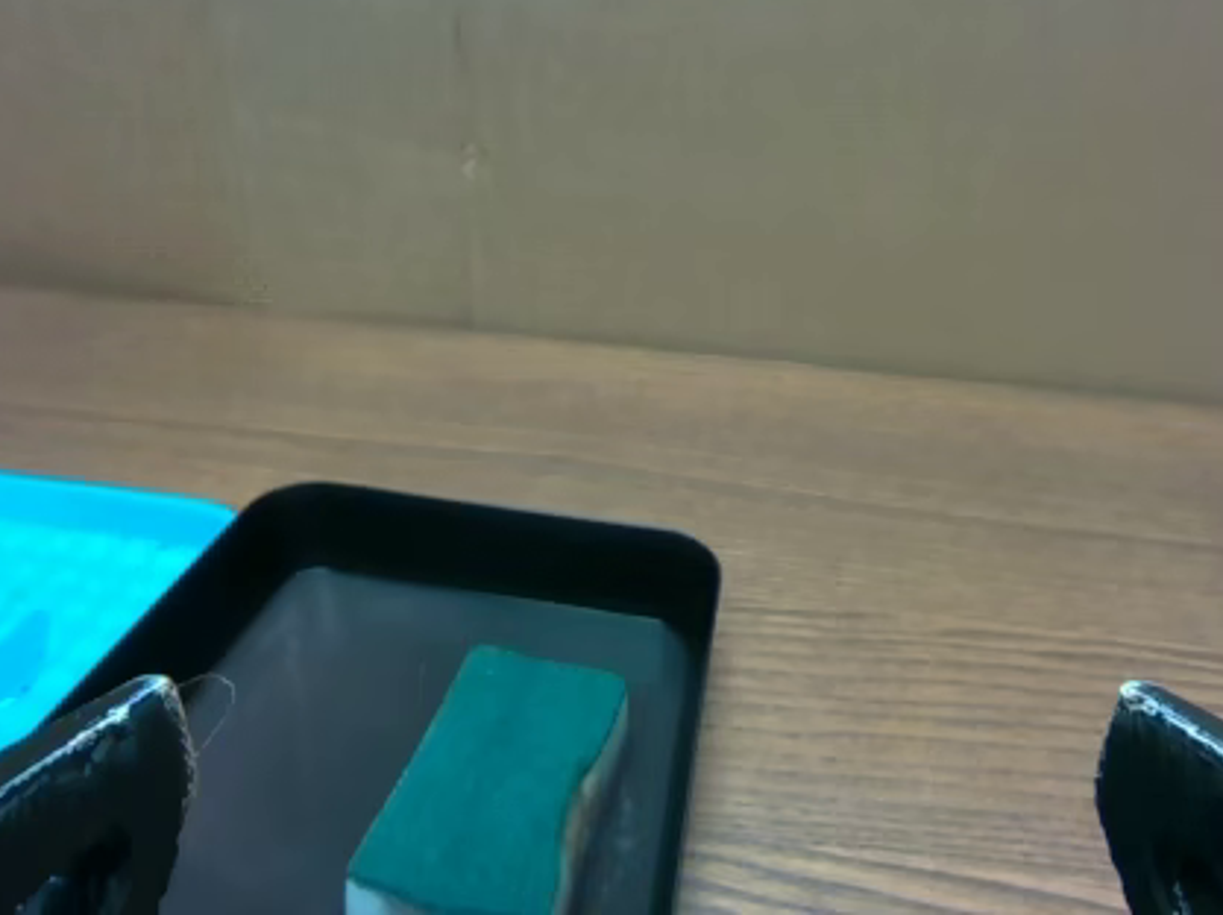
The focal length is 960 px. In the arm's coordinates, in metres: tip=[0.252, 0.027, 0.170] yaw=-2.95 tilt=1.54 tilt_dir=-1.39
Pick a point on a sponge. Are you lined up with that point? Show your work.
Sponge: pixel (476, 840)
Where the gripper would land, going straight down: below the picture
Error right in the picture ≈ -0.035 m
Error up in the picture ≈ 0.104 m
Picture right, in the arm's axes = (cos(yaw), sin(yaw)) = (cos(-2.95), sin(-2.95)) = (-0.982, -0.190)
Picture up, in the arm's axes = (-sin(yaw), cos(yaw)) = (0.190, -0.982)
Move = error right × picture right + error up × picture up = -0.035 × (-0.982, -0.190) + 0.104 × (0.190, -0.982) = (0.054, -0.095) m
Target = tip + move = (0.252, 0.027) + (0.054, -0.095) = (0.306, -0.068) m
Length of the move = √(0.054² + (-0.095)²) = 0.109 m
Lined up (within 0.02 m)? 0.109 ≥ 0.02, so no
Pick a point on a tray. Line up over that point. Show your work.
Tray: pixel (332, 608)
Where the gripper would land, going straight down: below the picture
Error right in the picture ≈ -0.112 m
Error up in the picture ≈ 0.231 m
Picture right, in the arm's axes = (cos(yaw), sin(yaw)) = (cos(-2.95), sin(-2.95)) = (-0.982, -0.190)
Picture up, in the arm's axes = (-sin(yaw), cos(yaw)) = (0.190, -0.982)
Move = error right × picture right + error up × picture up = -0.112 × (-0.982, -0.190) + 0.231 × (0.190, -0.982) = (0.154, -0.206) m
Target = tip + move = (0.252, 0.027) + (0.154, -0.206) = (0.406, -0.179) m
Length of the move = √(0.154² + (-0.206)²) = 0.257 m
Lined up already (within 0.02 m)? 0.257 ≥ 0.02, so no
